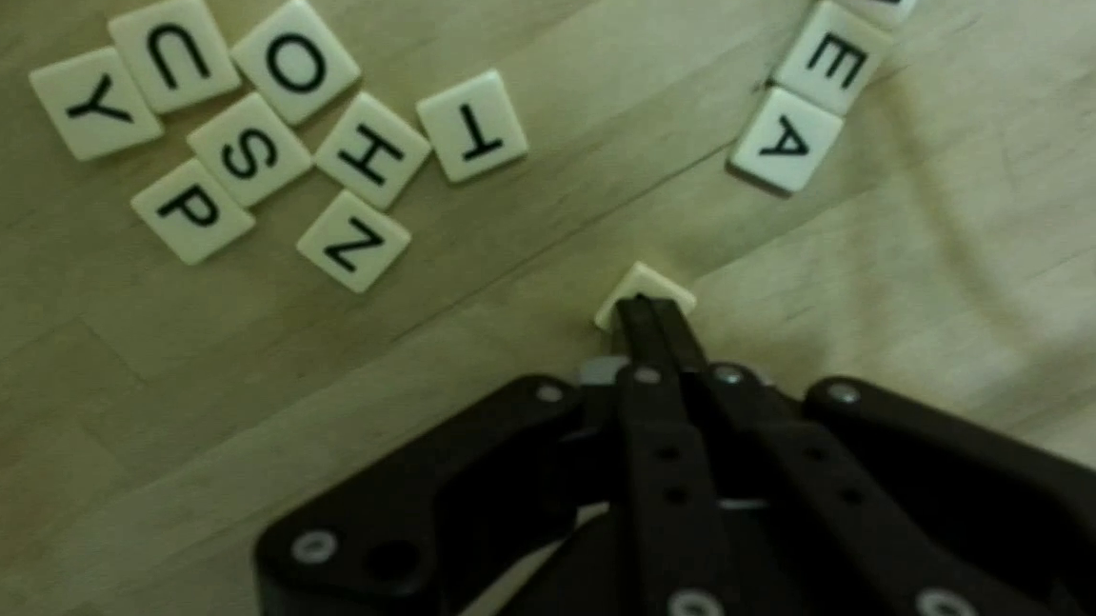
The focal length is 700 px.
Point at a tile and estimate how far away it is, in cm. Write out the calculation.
Location: (467, 114)
Edge pixels: (455, 86), (491, 169)
Apparent size = √((491 - 455)² + (169 - 86)²) = 90 px
Real size ≈ 1.9 cm
Distance from the camera = focal length × real size / apparent size = 700 × 1.9 / 90 = 14.8 cm
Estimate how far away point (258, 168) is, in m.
0.147
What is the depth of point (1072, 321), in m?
0.189
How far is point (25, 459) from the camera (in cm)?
17.8
